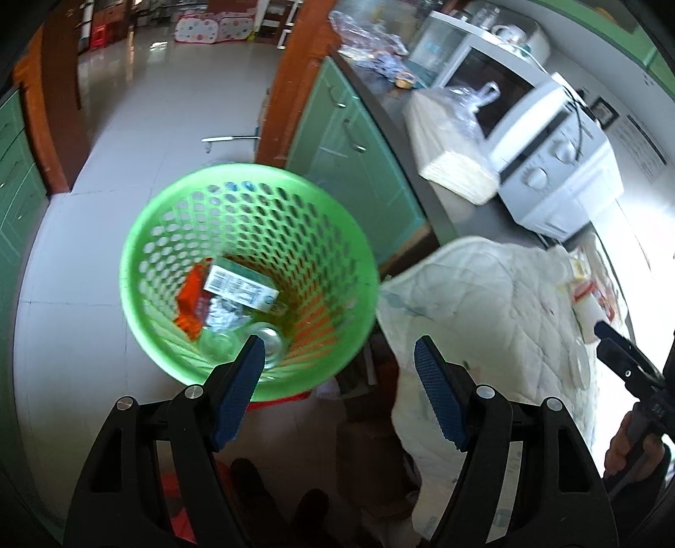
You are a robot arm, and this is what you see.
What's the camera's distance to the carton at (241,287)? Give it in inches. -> It's 14.2 inches away.
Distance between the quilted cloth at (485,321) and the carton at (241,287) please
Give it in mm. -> Looks like 324 millimeters.
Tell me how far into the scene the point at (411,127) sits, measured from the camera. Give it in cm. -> Looks like 35.9 centimeters.
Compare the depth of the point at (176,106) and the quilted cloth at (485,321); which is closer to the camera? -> The quilted cloth at (485,321) is in front.
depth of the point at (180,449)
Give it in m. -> Approximately 0.045 meters.
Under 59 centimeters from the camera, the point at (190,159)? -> no
